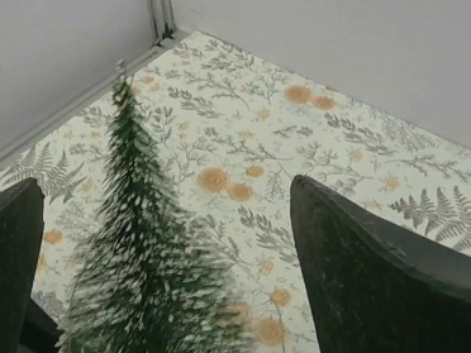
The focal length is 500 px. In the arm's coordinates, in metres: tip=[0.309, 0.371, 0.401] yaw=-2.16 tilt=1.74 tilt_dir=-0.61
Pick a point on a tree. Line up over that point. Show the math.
Tree: pixel (155, 349)
Going straight down, the gripper lands: below the image
Gap right in the image ≈ -0.011 m
Gap up in the image ≈ -0.024 m, ignoring height (the point only appears above the landing spot because of the viewpoint)
Image right, in the arm's axes = (cos(yaw), sin(yaw)) = (cos(-2.16), sin(-2.16)) = (-0.556, -0.831)
Image up, in the arm's axes = (-sin(yaw), cos(yaw)) = (0.831, -0.556)
Move = gap right * image right + gap up * image up = -0.011 * (-0.556, -0.831) + (-0.024) * (0.831, -0.556) = (-0.014, 0.022) m
New position = tip + move = (0.309, 0.371) + (-0.014, 0.022) = (0.295, 0.393) m
Length of the move = sqrt((-0.014)^2 + 0.022^2) = 0.026 m
Lined up before moving (within 0.02 m)? 0.026 >= 0.02, so no
